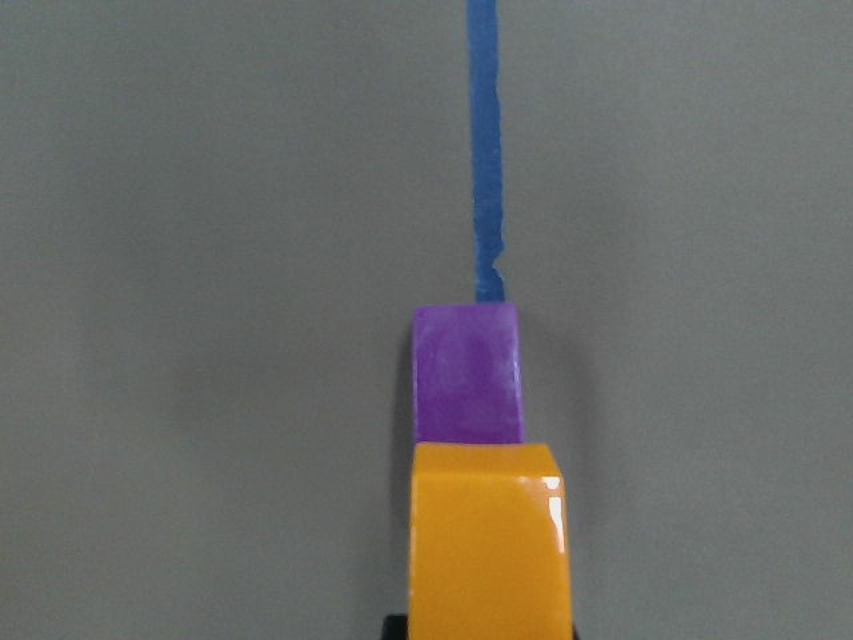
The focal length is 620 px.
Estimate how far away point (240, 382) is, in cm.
21.3
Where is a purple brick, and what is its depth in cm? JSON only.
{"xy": [467, 343], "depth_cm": 18.1}
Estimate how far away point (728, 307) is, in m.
0.199
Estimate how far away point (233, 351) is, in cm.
21.2
